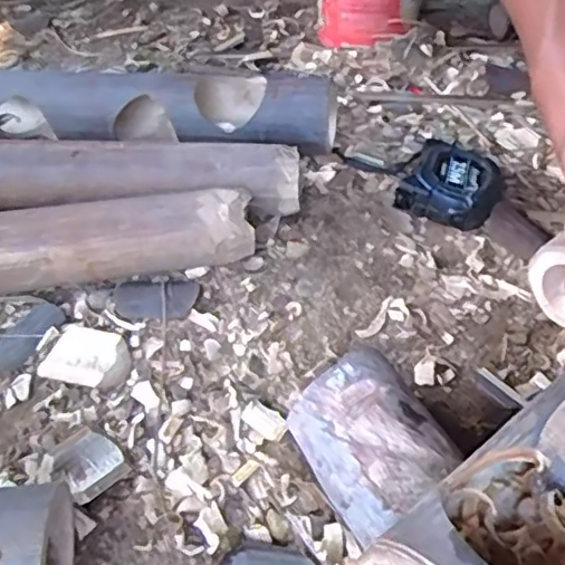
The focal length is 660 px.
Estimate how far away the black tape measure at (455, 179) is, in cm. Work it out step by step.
Edge pixels: (403, 170), (499, 202)
Physical size ≈ 9.2 cm
Size in pixels = √((499 - 403)² + (202 - 170)²) = 101 px
Depth = focal length · physical size / size in pixels = 660 · 9.2 / 101 = 60.1 cm
